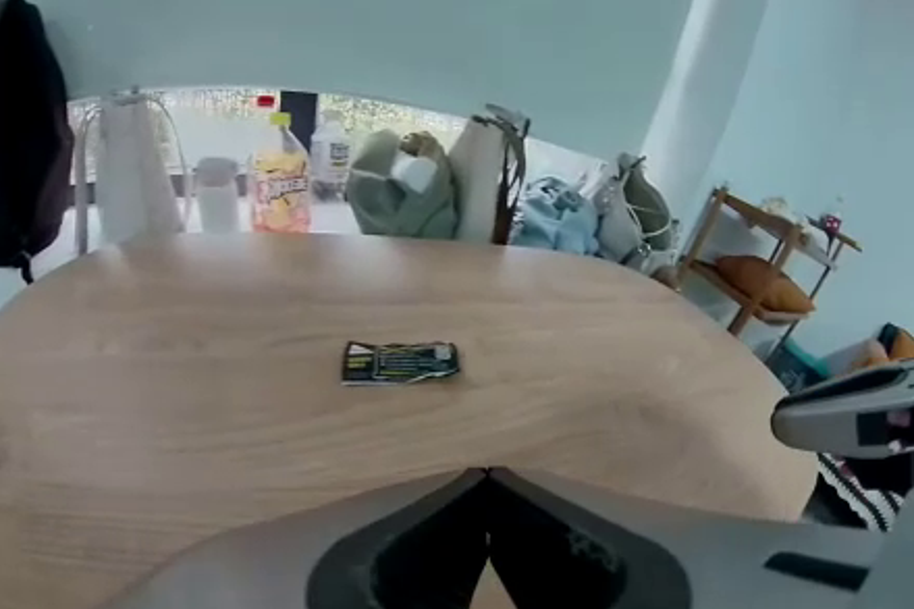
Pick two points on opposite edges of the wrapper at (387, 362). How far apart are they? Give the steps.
Actual span ~ 8.8 cm
Opposite edges: (341, 362), (460, 362)
Span in pixels = 460 - 341 = 119 px
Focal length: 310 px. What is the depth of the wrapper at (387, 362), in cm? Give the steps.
Distance = focal length * actual span / span in pixels = 310 * 8.8 / 119 = 22.9 cm
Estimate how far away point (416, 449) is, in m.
0.181
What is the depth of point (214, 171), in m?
0.363
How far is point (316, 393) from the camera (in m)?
0.192
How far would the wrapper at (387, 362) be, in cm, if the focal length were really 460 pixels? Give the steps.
Distance = focal length * actual span / span in pixels = 460 * 8.8 / 119 = 34.0 cm
